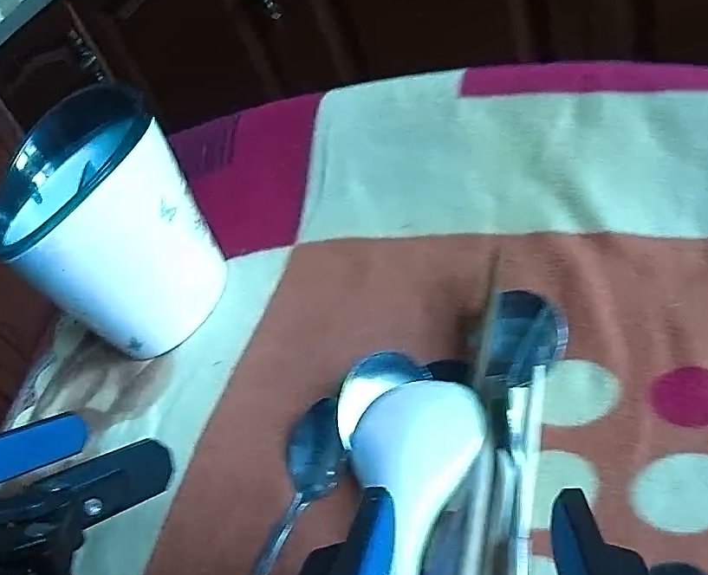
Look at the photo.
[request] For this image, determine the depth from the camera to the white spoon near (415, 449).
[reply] Roughly 18.6 centimeters from the viewpoint.
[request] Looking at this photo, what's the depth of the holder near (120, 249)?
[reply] I'd estimate 25.9 centimeters.
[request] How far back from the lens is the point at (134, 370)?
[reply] That's 31.7 centimeters.
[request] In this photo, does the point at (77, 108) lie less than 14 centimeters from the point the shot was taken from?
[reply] No
